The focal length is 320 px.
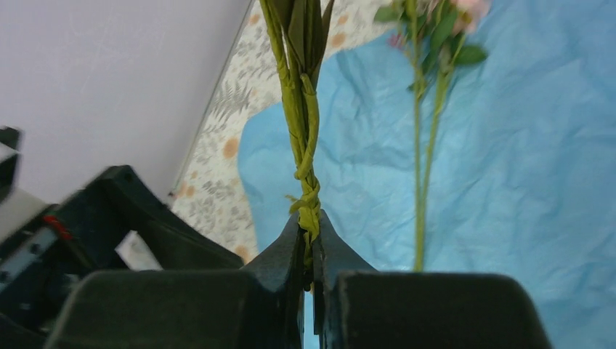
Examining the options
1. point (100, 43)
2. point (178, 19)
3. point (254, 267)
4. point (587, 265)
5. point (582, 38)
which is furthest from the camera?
point (178, 19)

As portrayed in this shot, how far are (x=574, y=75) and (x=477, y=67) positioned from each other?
0.095 metres

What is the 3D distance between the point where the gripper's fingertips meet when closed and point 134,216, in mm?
152

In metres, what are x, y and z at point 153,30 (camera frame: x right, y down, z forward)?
(-0.335, -0.315, 0.663)

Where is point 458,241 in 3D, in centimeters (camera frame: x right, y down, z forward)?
(16.4, 7.0, 34.8)

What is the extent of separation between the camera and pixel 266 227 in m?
0.506

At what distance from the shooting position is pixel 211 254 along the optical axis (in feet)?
0.777

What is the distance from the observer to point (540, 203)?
31.0 centimetres

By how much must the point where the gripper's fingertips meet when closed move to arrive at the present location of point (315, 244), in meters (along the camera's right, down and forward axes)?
(0.002, 0.003, -0.048)

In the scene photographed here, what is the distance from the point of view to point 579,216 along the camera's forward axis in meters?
0.289

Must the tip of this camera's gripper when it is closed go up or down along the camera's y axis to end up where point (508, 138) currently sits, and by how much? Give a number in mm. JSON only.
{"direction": "up", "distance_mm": 62}

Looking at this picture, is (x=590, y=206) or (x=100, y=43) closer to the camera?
(x=590, y=206)

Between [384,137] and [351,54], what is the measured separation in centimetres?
13.9

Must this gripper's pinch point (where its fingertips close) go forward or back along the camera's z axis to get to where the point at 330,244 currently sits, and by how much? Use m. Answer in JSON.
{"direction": "back", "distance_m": 0.052}

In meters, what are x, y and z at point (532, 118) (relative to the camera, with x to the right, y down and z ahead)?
(0.238, -0.065, 0.335)

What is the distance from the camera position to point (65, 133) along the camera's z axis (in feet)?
1.981

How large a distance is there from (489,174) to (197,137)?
23.67 inches

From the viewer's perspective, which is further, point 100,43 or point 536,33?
point 100,43

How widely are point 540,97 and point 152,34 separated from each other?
706 millimetres

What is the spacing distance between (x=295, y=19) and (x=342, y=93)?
384 millimetres

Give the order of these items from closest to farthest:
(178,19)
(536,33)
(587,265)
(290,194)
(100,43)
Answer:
(587,265) → (536,33) → (290,194) → (100,43) → (178,19)

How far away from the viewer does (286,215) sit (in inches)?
19.31

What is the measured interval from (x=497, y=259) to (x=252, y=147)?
15.53 inches

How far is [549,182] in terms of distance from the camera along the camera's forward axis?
31.0cm

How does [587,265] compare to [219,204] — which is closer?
[587,265]

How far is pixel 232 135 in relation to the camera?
25.16 inches

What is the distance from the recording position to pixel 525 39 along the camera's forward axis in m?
0.357
